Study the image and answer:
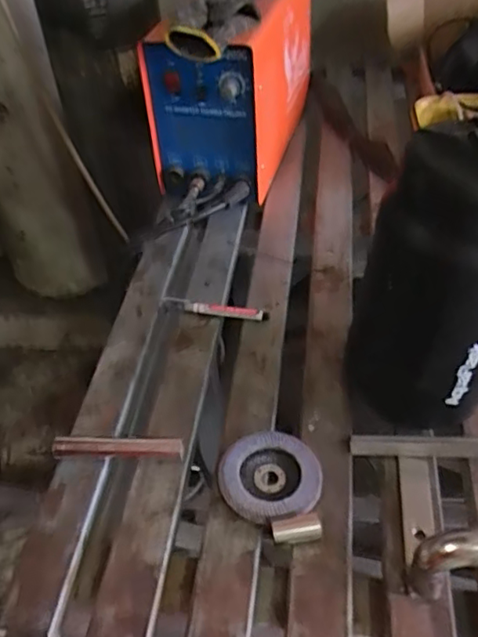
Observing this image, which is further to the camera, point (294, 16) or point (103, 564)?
point (294, 16)

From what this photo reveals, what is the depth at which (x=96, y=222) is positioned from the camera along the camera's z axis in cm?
147.7

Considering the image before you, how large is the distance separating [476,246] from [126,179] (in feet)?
3.287

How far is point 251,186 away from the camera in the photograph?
82.5cm

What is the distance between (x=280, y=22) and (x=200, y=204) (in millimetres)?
266

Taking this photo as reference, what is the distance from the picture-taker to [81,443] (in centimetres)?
57.5

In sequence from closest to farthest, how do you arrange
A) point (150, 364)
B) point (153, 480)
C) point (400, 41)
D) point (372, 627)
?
point (372, 627) → point (153, 480) → point (150, 364) → point (400, 41)

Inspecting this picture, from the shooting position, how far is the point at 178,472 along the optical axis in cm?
56.5

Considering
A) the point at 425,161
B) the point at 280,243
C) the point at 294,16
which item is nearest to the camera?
the point at 425,161

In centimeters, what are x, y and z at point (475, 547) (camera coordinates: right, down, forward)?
(16.4, 15.9, 43.8)

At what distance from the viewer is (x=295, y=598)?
48.4 cm

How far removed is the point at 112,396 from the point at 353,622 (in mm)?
299

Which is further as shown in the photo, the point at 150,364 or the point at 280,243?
the point at 280,243

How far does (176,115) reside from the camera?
2.631 ft

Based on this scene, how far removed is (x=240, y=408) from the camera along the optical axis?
628mm

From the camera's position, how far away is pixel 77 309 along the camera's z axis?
5.476 ft

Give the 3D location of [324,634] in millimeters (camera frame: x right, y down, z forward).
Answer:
(63, 235, 468)

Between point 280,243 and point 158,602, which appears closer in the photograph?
point 158,602

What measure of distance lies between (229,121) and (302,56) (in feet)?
0.819

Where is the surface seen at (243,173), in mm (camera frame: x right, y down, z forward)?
(6, -194, 814)

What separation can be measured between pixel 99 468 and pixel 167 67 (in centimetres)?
47.6

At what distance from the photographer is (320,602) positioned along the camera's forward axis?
48.4 centimetres

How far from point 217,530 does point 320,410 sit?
6.22 inches
